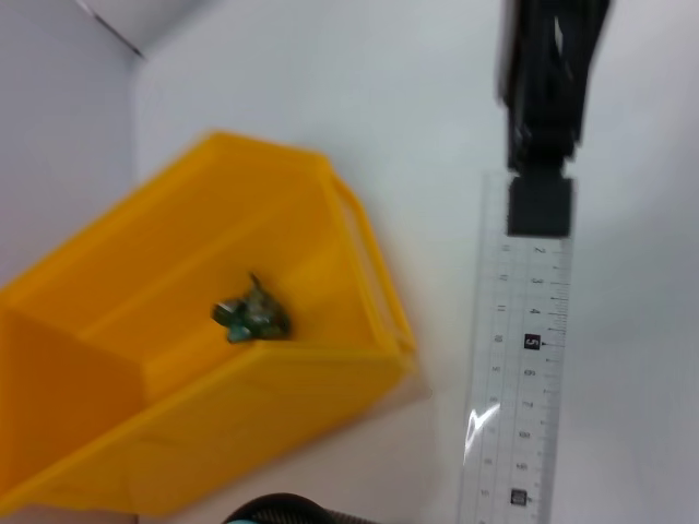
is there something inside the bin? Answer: yes, a small dark green thing
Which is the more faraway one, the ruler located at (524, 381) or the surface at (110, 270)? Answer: Measured from the camera, the farther of the ruler located at (524, 381) and the surface at (110, 270) is the surface at (110, 270).
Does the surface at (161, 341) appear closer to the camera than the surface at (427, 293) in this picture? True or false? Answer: false
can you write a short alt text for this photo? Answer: a yellow bin with a small dark green object in it sits beside a clear ruler on a white surface.
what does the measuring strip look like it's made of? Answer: clear plastic
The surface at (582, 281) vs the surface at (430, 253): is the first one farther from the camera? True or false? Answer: false
